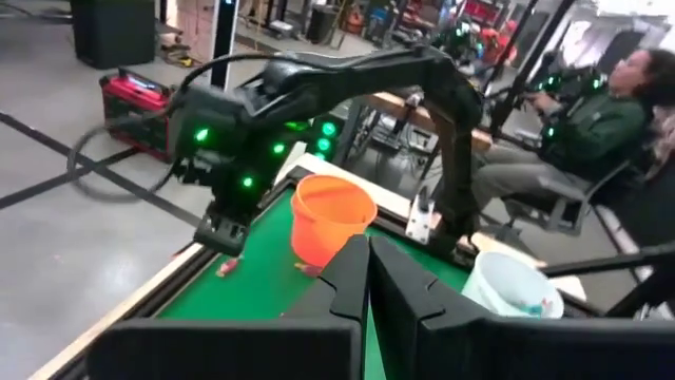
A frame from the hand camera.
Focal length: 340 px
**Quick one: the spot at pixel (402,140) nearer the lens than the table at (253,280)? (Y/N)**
N

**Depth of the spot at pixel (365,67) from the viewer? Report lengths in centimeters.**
Estimated at 39.0 cm.

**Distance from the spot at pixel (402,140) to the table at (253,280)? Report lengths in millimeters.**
Approximately 2500 mm.

